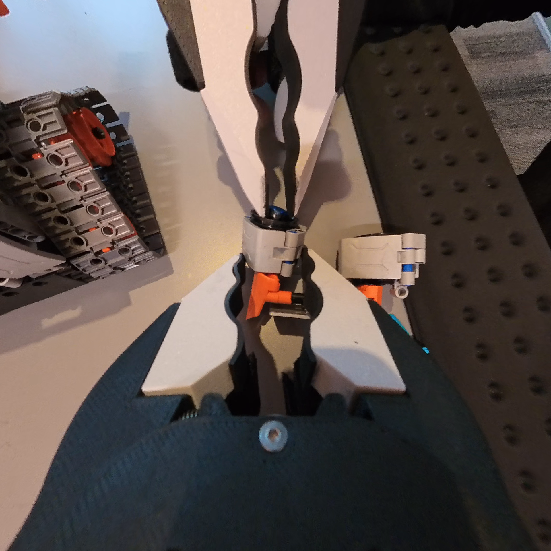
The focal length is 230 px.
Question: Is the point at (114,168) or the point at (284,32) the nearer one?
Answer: point at (284,32)

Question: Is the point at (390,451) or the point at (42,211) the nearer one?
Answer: point at (390,451)

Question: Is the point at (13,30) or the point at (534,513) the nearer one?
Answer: point at (534,513)

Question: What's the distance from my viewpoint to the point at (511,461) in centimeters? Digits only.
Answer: 12.3

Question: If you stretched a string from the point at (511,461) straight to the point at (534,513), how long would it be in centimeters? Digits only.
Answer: 2.4

